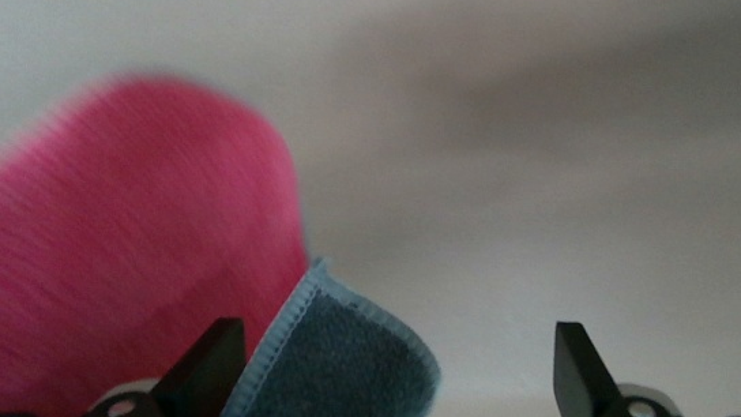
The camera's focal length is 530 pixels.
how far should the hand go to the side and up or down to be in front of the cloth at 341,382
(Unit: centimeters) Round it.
Left: 2 centimetres, then down: 1 centimetre.
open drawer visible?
No.
